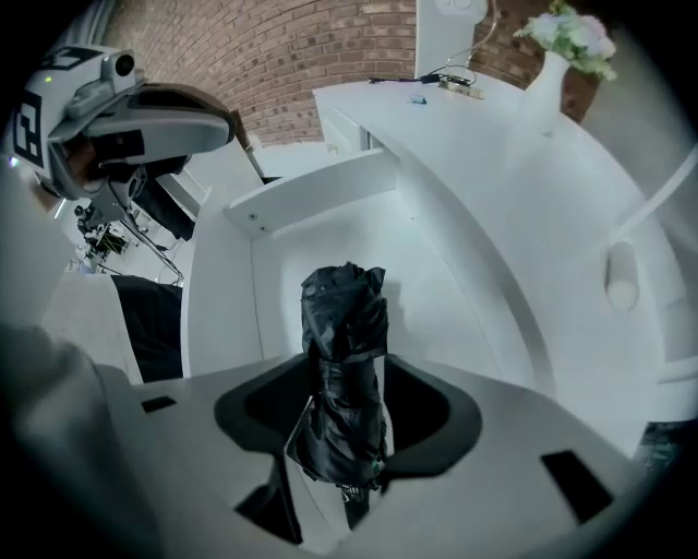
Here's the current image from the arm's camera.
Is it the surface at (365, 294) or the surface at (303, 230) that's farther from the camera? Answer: The surface at (303, 230) is more distant.
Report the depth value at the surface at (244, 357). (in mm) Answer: Roughly 168 mm from the viewpoint.
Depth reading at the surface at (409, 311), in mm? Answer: About 197 mm from the camera.
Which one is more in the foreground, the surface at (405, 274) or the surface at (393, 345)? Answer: The surface at (393, 345) is in front.
